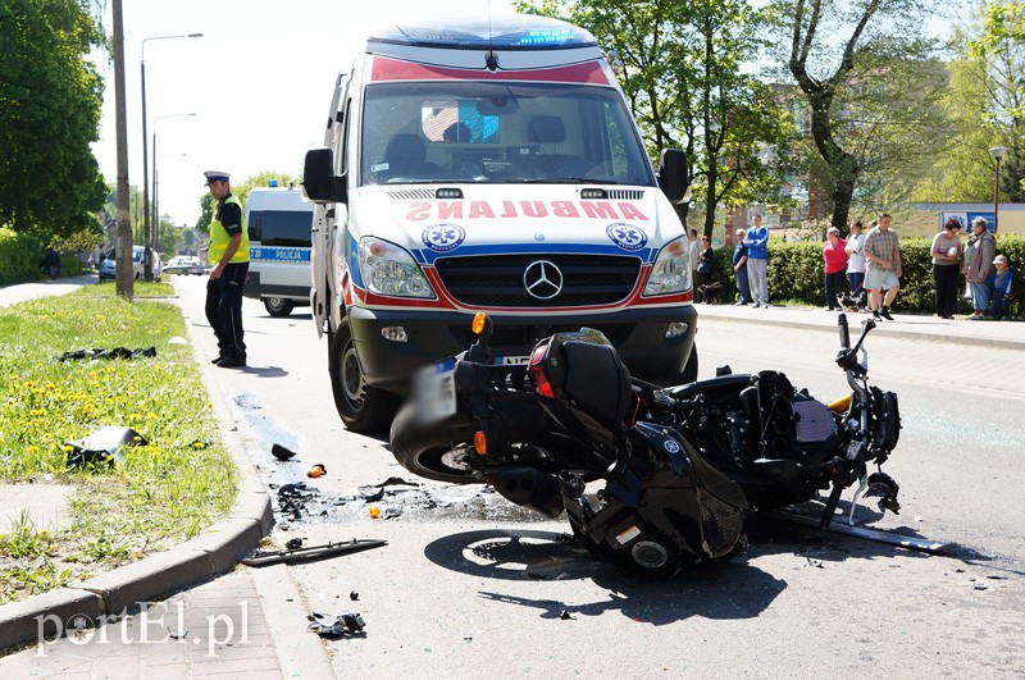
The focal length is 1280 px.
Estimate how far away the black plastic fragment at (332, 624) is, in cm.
441.8
